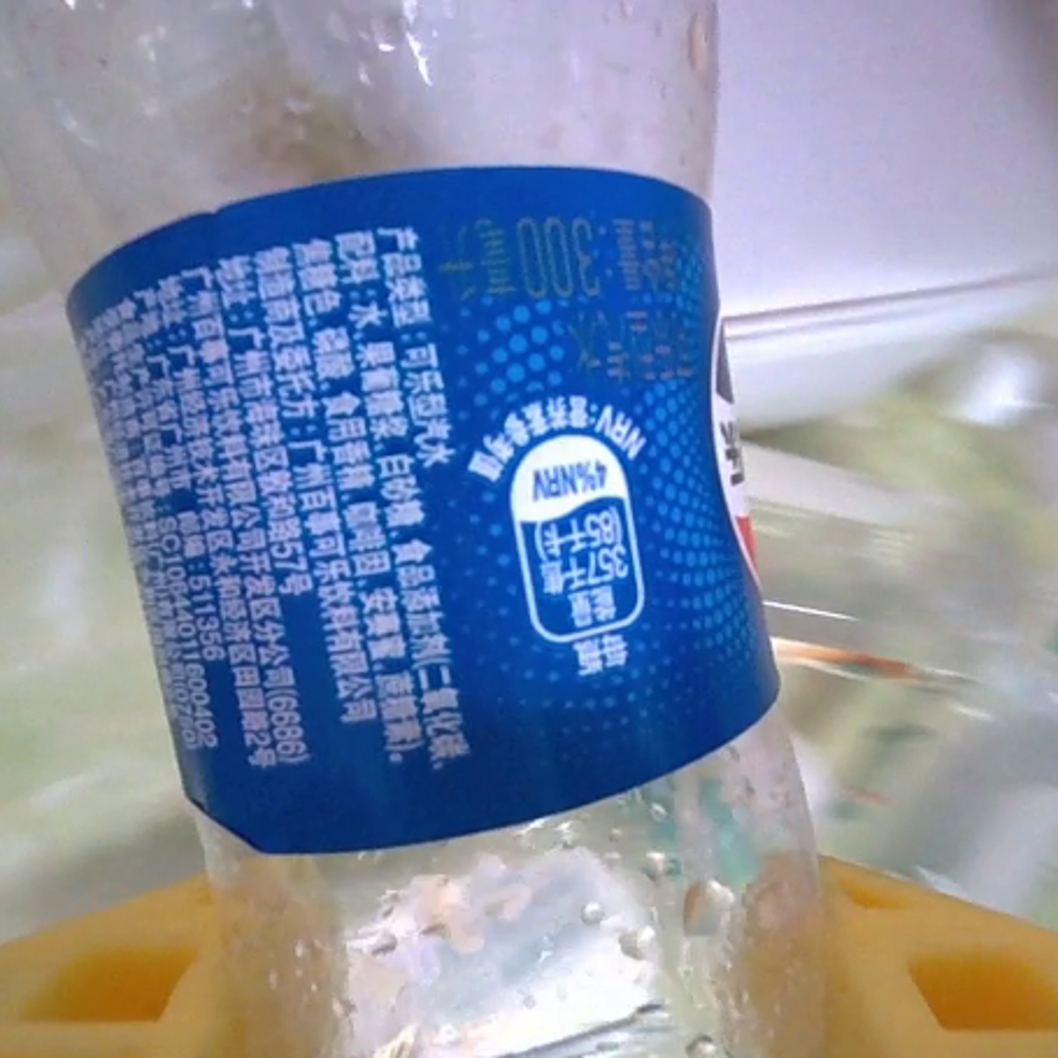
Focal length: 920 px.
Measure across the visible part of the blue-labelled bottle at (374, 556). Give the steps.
Real span ≈ 4.5 cm
Endpoints: (141, 584), (746, 512)
Span in pixels = √((746 − 141)² + (584 − 512)²) = 609 px
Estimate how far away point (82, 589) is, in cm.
24.8
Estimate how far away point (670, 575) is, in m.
0.062
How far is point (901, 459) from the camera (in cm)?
37.2
